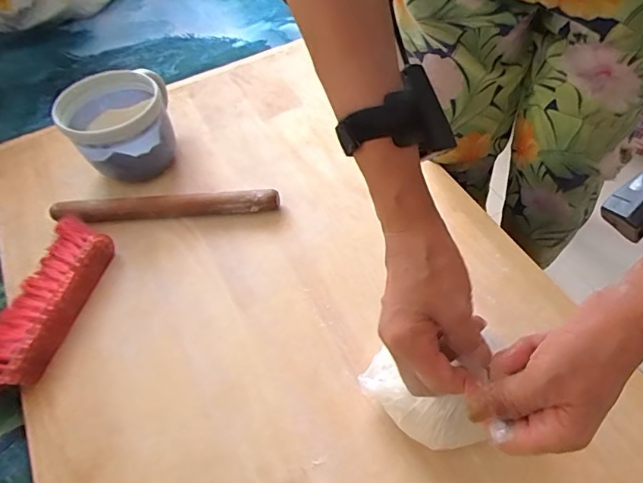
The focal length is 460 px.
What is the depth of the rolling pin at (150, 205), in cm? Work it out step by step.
Edges: (50, 213), (279, 199)
True size ≈ 27.6 cm
Size in pixels = √((279 − 50)² + (213 − 199)²) = 229 px
Depth = focal length × true size ÷ size in pixels = 460 × 27.6 ÷ 229 = 55.4 cm
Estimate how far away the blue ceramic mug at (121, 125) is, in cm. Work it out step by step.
Edges: (54, 123), (172, 124)
True size ≈ 15.0 cm
Size in pixels = √((172 − 54)² + (124 − 123)²) = 118 px
Depth = focal length × true size ÷ size in pixels = 460 × 15.0 ÷ 118 = 58.5 cm
